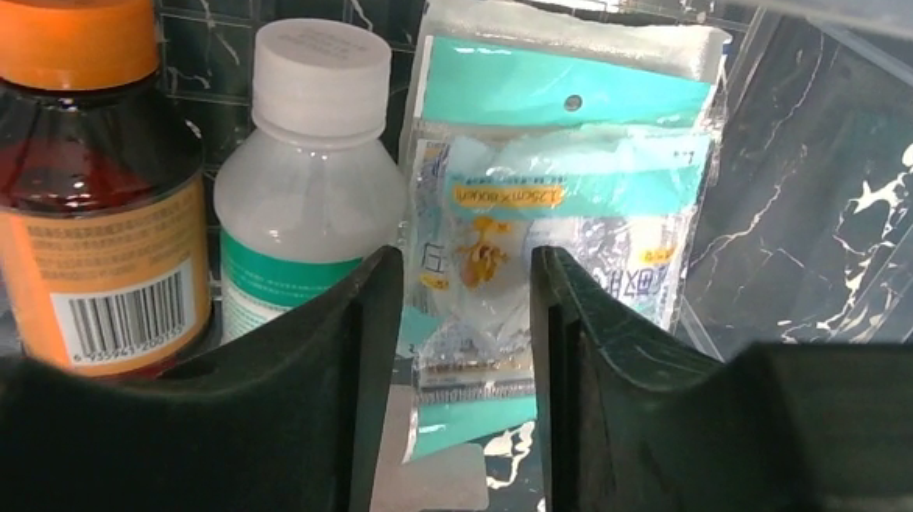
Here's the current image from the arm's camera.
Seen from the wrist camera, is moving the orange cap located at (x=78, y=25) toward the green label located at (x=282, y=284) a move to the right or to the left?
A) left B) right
B

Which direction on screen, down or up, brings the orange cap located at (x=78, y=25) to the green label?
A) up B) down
B

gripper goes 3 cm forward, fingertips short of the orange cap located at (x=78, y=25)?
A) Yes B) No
B

